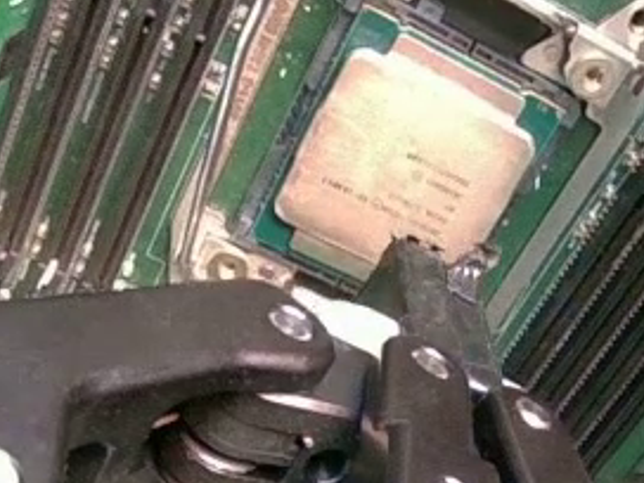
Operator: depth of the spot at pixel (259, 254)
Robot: roughly 20.3 cm
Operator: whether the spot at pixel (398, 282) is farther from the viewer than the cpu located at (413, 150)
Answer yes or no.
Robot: no
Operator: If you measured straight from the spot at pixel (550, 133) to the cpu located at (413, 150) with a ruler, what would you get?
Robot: roughly 2.8 cm
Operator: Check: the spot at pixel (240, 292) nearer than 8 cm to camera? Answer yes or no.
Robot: no
